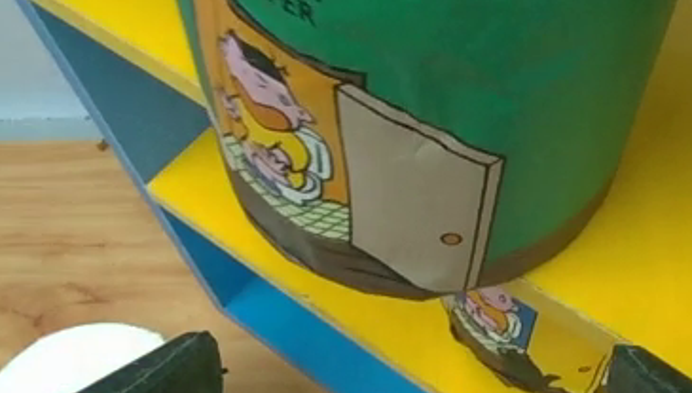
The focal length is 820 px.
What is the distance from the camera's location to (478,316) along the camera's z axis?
0.29m

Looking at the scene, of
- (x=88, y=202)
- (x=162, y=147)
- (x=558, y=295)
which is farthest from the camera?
(x=88, y=202)

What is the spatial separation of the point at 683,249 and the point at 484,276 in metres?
0.06

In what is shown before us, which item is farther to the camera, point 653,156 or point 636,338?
point 653,156

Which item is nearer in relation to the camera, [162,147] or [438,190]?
[438,190]

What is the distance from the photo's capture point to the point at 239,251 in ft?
1.27

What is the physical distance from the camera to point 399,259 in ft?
0.60

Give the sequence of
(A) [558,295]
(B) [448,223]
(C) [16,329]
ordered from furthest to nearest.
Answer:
(C) [16,329] > (A) [558,295] > (B) [448,223]

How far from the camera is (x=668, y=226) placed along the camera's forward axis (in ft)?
0.68

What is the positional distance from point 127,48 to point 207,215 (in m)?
0.13

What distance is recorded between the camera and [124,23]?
28.4 cm

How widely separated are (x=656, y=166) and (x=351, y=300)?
0.568ft

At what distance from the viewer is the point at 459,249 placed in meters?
0.18

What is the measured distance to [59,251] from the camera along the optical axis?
1.921 feet

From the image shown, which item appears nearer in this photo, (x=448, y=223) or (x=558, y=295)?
(x=448, y=223)

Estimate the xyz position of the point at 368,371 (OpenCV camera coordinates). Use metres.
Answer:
(0.015, 0.105, 0.483)

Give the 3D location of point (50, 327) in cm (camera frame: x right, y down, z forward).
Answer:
(-19.0, 8.6, 55.0)

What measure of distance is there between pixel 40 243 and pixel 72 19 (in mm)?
329

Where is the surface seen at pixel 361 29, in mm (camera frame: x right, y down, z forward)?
(3, -27, 134)

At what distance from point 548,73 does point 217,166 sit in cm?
29.1

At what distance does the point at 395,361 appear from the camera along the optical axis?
1.114ft

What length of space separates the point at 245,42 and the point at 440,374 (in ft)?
0.69

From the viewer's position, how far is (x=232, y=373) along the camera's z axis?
0.51m
